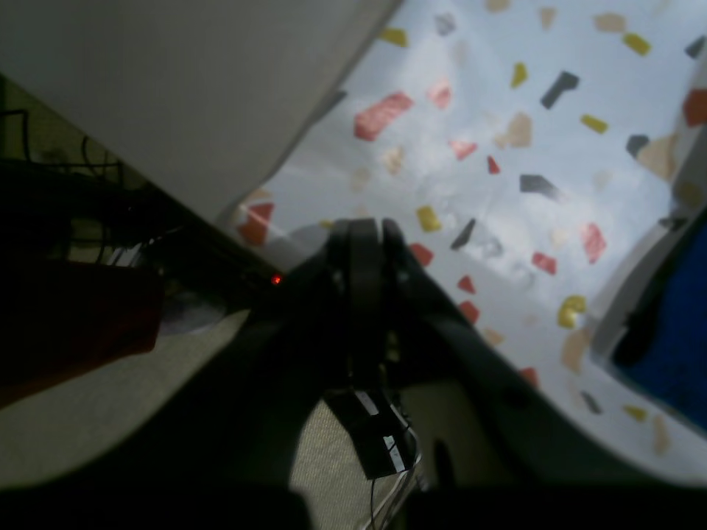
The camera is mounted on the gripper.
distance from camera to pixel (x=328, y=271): 9.5 centimetres
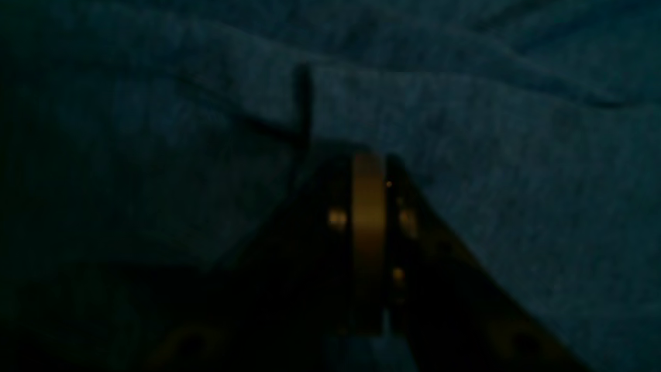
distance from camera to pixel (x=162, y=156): 11.9 centimetres
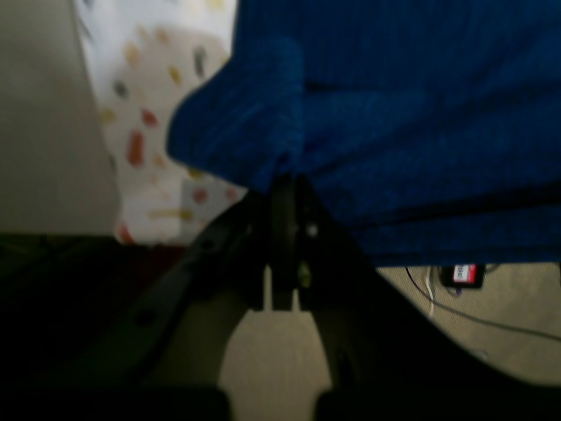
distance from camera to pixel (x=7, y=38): 19.3 centimetres
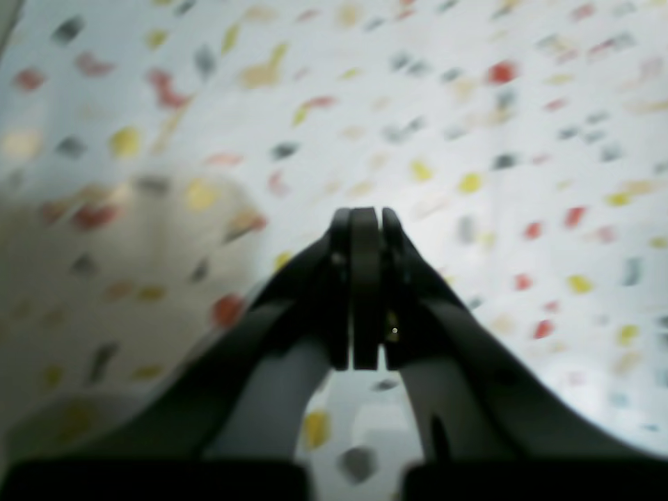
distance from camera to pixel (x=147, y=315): 16.0 centimetres
